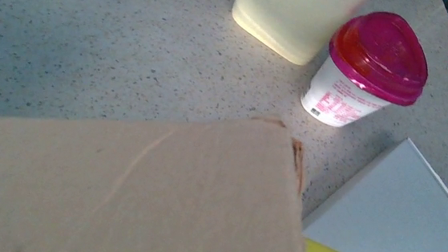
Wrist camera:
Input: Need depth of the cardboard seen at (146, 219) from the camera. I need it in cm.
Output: Depth: 5.8 cm.
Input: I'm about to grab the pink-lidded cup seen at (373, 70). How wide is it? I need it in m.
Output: About 0.107 m.
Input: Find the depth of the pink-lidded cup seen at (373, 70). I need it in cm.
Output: Roughly 26.8 cm.
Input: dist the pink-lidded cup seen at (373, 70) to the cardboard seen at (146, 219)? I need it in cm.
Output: Roughly 25.3 cm in a straight line.
